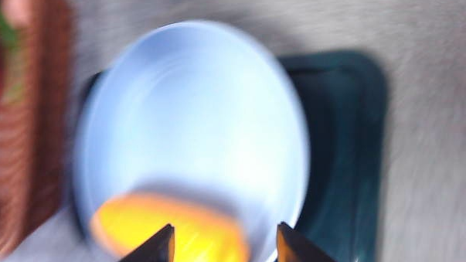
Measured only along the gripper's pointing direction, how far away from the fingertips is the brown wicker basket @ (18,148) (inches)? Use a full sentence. Counting only the direction the gripper points, the brown wicker basket @ (18,148) is ahead of the jaw tips by 6.9 in.
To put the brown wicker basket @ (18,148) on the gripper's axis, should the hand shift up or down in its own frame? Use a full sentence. In the tool frame, pointing straight at the brown wicker basket @ (18,148) requires the gripper to move down.
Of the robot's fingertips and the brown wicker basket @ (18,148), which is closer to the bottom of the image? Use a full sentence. The robot's fingertips are nearer the bottom of the image than the brown wicker basket @ (18,148).
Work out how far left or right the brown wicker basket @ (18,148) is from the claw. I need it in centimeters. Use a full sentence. The arm's lateral step to align the jaws with the brown wicker basket @ (18,148) is 17.6 cm left.
